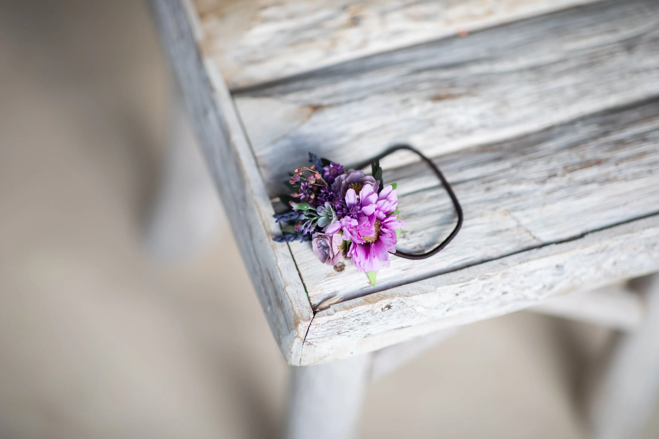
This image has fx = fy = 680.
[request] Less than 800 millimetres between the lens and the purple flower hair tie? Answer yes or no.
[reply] Yes
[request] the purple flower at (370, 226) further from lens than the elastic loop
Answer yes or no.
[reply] No
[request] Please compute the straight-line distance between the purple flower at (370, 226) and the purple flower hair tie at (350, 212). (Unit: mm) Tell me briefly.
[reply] Around 12 millimetres, point to point.
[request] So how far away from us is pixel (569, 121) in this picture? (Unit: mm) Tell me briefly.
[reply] The camera is 436 millimetres from pixel (569, 121).
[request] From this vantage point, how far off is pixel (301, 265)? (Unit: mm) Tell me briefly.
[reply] About 373 millimetres.
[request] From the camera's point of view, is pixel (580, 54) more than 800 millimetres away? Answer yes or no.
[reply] No
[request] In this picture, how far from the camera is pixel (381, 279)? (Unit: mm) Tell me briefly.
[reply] It's roughly 372 millimetres from the lens.
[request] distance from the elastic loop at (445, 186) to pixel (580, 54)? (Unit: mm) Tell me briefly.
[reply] roughly 152 millimetres
